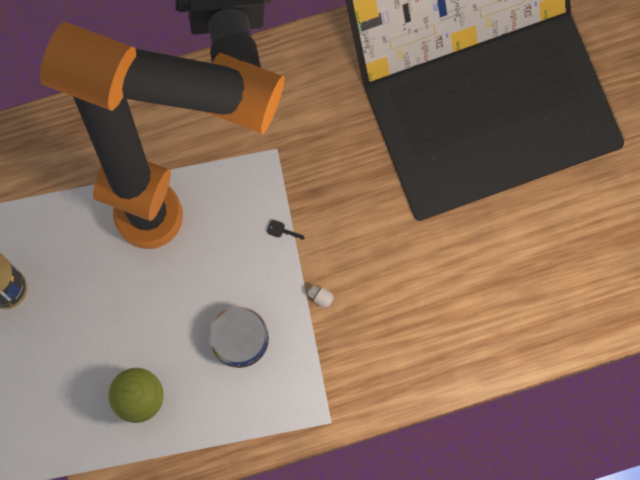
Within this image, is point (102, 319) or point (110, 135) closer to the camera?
point (110, 135)

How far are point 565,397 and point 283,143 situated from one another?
841 mm

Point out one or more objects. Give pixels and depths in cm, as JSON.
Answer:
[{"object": "can", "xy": [238, 337], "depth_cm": 243.0}, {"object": "laptop", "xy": [479, 94], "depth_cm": 252.4}]

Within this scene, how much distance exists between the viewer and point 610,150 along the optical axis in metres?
2.50

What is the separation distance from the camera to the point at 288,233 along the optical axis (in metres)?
2.49

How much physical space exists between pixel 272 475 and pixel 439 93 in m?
0.86

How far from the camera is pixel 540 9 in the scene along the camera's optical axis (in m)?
2.52

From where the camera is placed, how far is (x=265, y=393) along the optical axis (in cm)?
244.7

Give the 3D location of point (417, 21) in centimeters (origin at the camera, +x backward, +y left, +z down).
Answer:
(-244.9, -14.0, -31.5)

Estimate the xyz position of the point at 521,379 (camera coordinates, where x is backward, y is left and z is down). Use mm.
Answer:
(-2442, -289, 200)

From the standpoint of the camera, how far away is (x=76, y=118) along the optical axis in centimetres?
254.5

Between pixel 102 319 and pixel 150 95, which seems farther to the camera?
pixel 102 319

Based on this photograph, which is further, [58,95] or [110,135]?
[58,95]

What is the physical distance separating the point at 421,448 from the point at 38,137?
0.94 metres

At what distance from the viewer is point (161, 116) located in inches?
100.07

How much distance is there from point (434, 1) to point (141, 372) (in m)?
0.67

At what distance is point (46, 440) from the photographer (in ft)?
8.01

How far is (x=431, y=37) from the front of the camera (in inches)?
97.93
